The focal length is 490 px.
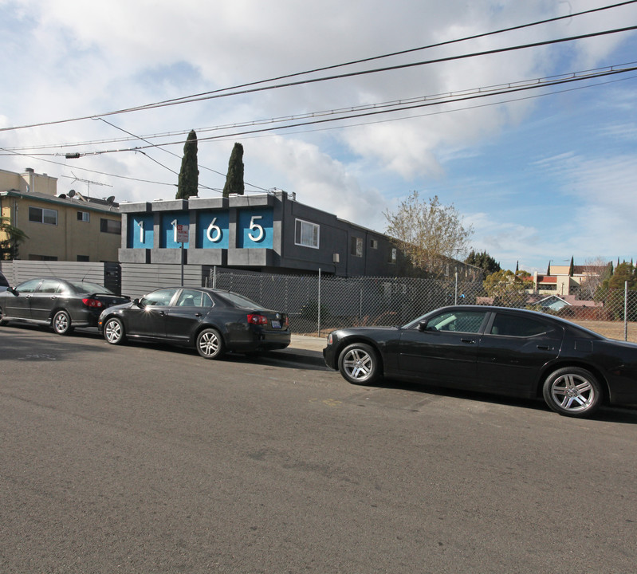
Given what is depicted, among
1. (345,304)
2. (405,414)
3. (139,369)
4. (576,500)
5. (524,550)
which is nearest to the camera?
(524,550)

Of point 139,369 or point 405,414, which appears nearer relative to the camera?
point 405,414

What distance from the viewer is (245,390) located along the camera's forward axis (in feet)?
22.6

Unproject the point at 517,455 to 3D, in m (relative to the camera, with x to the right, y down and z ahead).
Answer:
(1.88, 1.59, 4.62)

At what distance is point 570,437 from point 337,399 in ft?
9.16

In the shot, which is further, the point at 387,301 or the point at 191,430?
the point at 387,301

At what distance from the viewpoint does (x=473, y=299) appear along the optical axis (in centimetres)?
1672

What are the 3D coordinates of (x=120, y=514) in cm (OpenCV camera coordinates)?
(-127, 147, 316)

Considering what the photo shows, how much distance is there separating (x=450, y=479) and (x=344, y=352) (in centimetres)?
401

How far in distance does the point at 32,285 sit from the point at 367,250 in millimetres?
20717

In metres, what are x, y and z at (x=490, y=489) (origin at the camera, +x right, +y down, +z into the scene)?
(1.33, 1.57, 3.80)

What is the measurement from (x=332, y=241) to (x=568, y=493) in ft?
75.8

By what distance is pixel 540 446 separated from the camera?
493 centimetres

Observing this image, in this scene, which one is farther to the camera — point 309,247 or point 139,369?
point 309,247

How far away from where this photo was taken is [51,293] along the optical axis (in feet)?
41.1

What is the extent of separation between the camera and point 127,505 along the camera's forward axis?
10.8 ft

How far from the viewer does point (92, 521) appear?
3.05 metres

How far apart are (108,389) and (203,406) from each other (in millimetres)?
1508

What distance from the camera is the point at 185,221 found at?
80.3 ft

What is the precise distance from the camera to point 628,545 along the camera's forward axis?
3041mm

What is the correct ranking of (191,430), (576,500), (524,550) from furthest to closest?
(191,430), (576,500), (524,550)

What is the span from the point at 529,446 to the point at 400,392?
2.50m

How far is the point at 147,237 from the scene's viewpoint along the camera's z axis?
25.8 meters
